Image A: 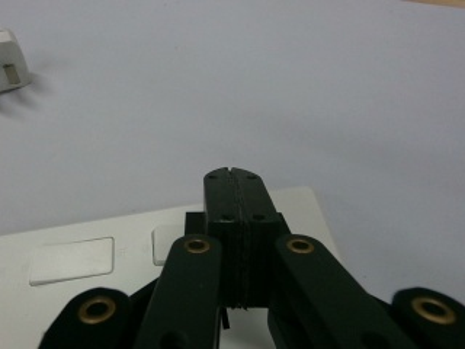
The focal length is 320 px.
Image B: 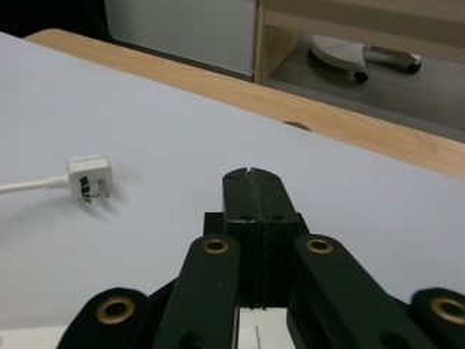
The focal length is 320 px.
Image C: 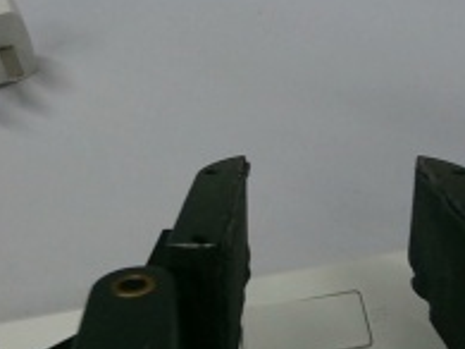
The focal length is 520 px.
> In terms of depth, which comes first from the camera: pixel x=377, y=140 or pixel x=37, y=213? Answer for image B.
Pixel x=37, y=213
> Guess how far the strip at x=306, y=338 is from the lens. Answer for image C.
0.117 m
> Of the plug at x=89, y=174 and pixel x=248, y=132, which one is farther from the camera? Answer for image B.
Pixel x=248, y=132
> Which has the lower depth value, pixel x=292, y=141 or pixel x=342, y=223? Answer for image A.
Pixel x=342, y=223
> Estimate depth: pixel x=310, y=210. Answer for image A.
0.119 m
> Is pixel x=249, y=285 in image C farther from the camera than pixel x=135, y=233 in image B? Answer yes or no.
No
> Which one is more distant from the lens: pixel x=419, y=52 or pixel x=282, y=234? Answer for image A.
Pixel x=419, y=52
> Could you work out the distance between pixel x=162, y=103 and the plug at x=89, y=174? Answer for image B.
0.159 m
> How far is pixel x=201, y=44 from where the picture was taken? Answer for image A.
0.221 m
